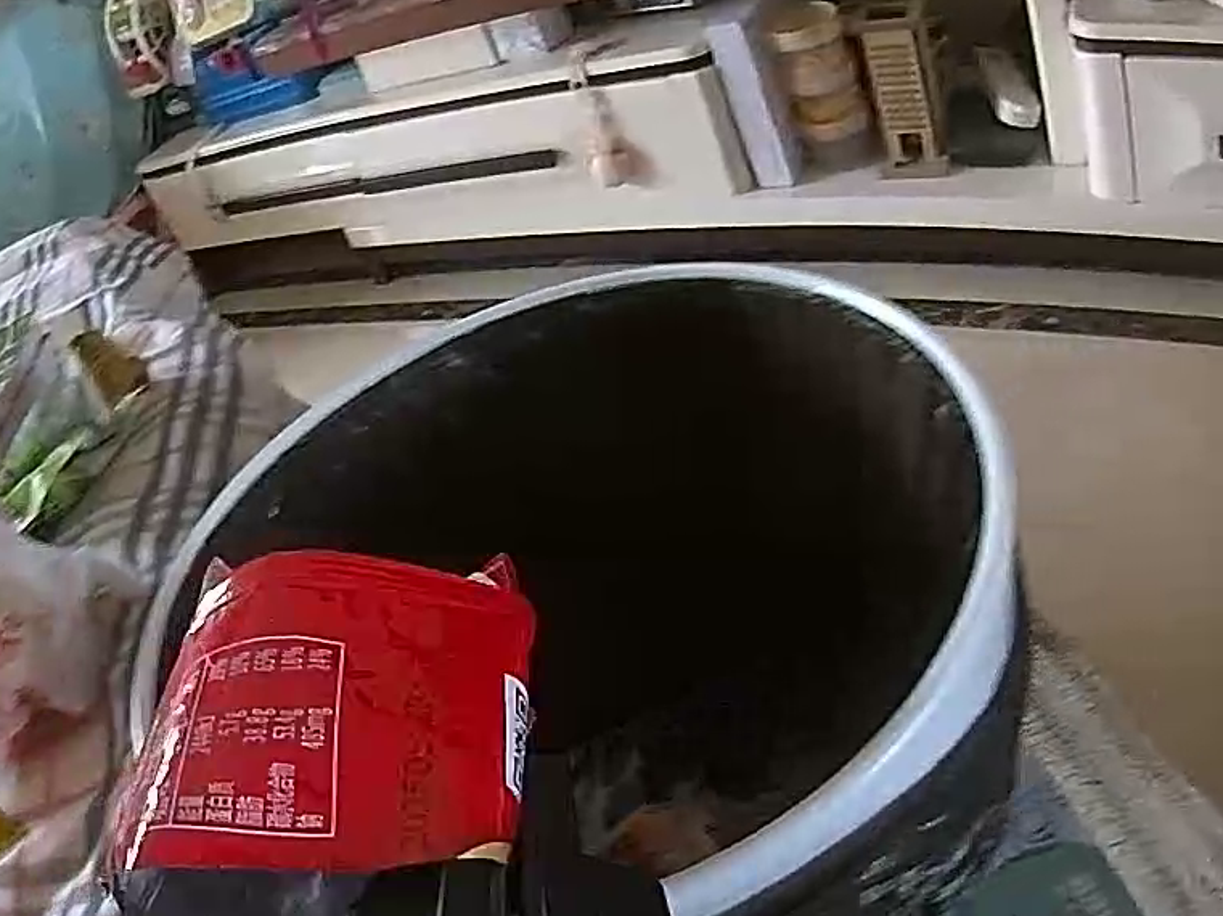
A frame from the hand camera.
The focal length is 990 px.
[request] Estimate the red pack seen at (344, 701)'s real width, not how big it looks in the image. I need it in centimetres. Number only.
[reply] 4.5
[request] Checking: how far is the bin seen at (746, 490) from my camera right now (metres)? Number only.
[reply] 0.291
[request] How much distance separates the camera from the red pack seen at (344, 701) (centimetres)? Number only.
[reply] 11.3
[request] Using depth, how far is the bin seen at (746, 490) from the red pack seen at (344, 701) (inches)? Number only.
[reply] 8.0
